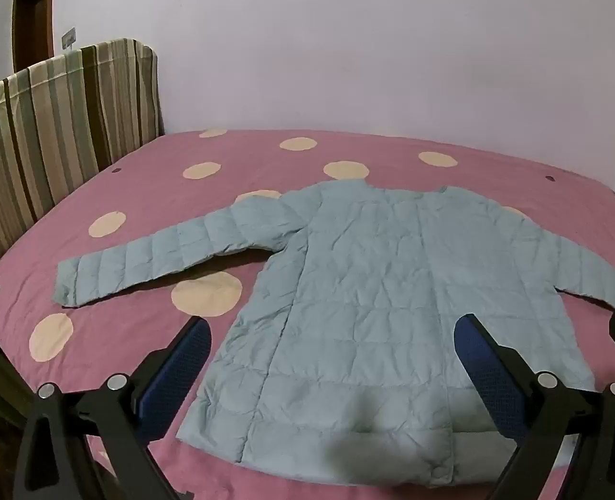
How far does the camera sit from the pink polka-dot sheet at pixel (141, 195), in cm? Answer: 64.3
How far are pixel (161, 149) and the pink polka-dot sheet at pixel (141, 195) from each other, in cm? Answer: 38.4
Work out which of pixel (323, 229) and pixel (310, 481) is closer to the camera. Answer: pixel (310, 481)
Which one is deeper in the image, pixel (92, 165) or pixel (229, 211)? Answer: pixel (92, 165)
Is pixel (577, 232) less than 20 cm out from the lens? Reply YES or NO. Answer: NO.
